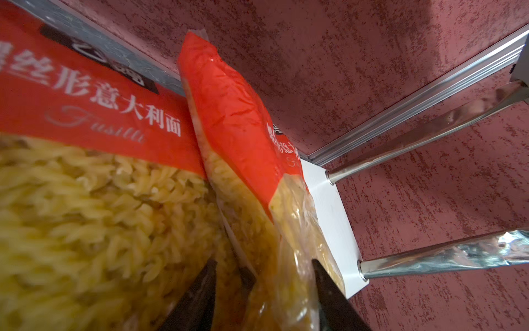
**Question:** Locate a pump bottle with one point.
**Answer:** I don't see any pump bottle in this image.

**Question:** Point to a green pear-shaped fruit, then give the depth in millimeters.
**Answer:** No green pear-shaped fruit in view, so I can't say.

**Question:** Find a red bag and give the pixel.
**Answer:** (243, 120)

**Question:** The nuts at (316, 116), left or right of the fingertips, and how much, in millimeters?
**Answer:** I'd need a view that shows the nuts, and this one doesn't.

